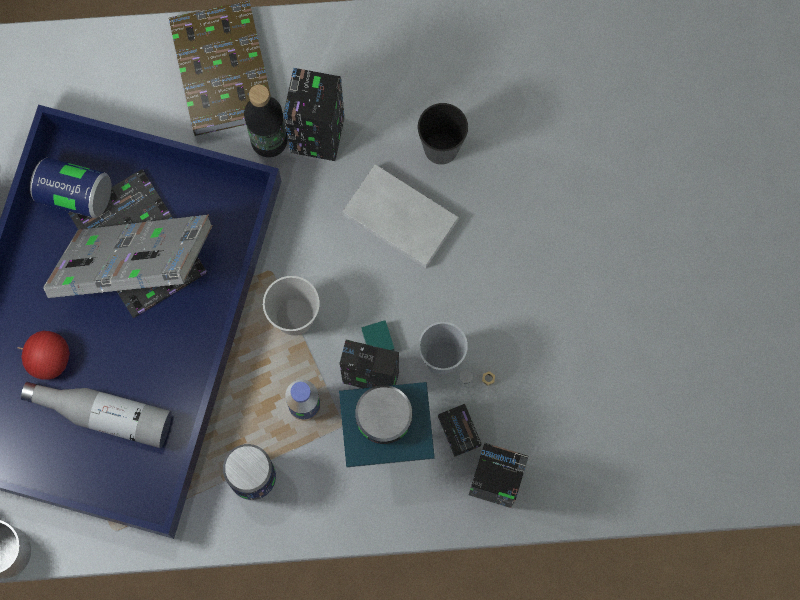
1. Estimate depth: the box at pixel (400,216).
The depth at the box at pixel (400,216) is 2.98 metres.
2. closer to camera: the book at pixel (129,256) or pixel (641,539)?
Weighing the book at pixel (129,256) against pixel (641,539) for camera distance, the nearer is the book at pixel (129,256).
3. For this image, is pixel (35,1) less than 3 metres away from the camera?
no
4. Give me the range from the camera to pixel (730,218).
The depth at pixel (730,218) is 3.00 metres.
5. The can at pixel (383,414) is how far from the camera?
The can at pixel (383,414) lies at roughly 2.76 metres from the camera.
